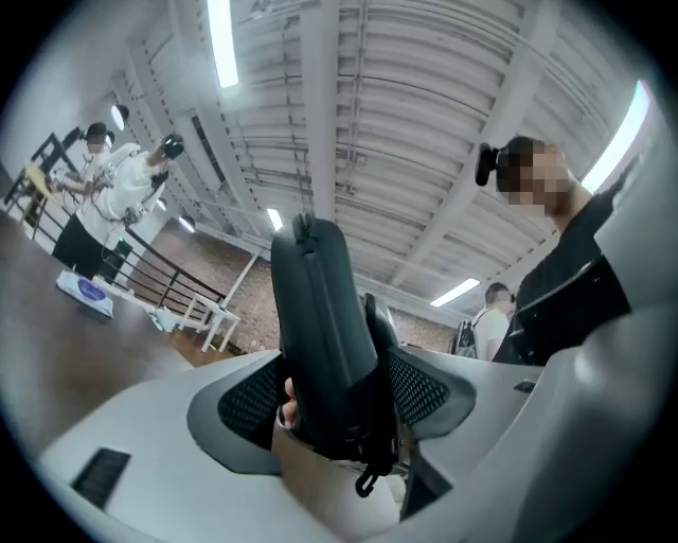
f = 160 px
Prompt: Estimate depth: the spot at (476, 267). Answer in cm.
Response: 237.8 cm, roughly.

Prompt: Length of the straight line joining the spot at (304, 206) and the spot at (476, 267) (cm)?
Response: They're about 343.1 cm apart.

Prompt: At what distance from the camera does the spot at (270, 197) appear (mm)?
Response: Roughly 3049 mm from the viewpoint.

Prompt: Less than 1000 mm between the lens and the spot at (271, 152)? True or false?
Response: false

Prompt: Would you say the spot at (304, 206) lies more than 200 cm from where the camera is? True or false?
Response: true

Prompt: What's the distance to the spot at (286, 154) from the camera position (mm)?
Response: Estimated at 2050 mm.

